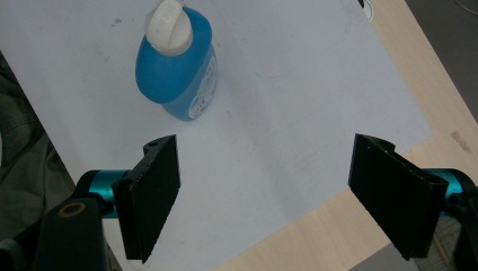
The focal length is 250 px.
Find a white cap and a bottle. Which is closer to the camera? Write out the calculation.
White cap: pixel (168, 29), depth ~ 16.5 cm
Bottle: pixel (176, 64), depth ~ 19.0 cm
Compare the depths: 16.5 < 19.0
Closer: white cap
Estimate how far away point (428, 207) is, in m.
0.06
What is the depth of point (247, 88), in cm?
36.4
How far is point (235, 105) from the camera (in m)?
0.36
